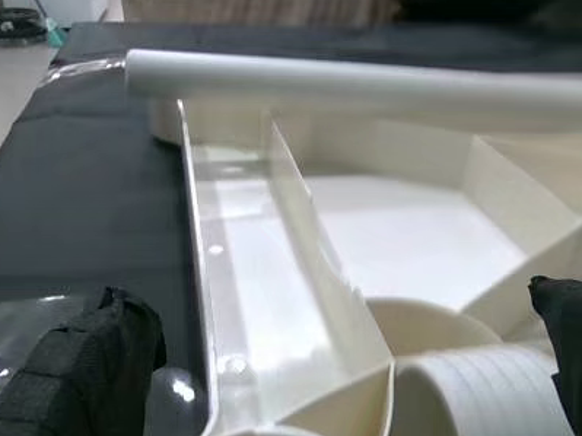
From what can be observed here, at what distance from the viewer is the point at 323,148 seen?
14.40 inches

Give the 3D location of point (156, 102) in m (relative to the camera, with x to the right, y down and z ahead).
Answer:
(-0.089, -0.076, 0.407)

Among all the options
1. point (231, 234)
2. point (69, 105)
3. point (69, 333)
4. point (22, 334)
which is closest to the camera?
point (69, 333)

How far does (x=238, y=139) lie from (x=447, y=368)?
246 millimetres

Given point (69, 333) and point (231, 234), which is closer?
point (69, 333)

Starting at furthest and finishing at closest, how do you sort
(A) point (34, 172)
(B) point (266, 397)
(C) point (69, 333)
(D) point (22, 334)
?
(A) point (34, 172) → (D) point (22, 334) → (B) point (266, 397) → (C) point (69, 333)

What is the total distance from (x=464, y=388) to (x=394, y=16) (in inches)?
40.24

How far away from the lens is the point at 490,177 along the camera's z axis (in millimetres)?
331

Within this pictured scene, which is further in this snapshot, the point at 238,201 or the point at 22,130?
the point at 22,130

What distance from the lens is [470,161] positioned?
34.6 cm

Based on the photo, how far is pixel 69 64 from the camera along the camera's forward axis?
58.8 centimetres

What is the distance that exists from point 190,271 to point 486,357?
0.165 m

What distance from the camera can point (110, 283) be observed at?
0.278m

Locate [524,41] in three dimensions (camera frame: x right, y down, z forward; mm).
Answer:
(300, -226, 767)

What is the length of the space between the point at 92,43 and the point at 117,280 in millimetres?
458

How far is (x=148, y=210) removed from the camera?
0.342m

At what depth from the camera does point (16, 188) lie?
363 millimetres

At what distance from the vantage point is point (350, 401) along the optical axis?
165 mm

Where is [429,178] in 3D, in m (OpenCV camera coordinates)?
(0.083, -0.023, 0.356)

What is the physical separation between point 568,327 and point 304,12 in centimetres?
124.9

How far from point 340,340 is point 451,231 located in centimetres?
11.7

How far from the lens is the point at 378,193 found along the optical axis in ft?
1.128

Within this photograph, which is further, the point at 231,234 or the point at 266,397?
the point at 231,234
